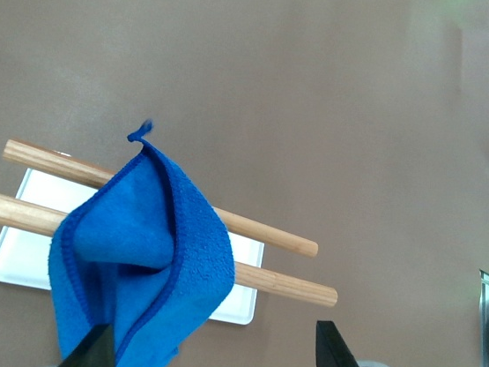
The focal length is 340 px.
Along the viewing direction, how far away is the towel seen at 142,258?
19.4 cm
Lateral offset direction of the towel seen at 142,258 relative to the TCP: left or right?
left
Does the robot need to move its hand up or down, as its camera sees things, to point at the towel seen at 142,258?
up
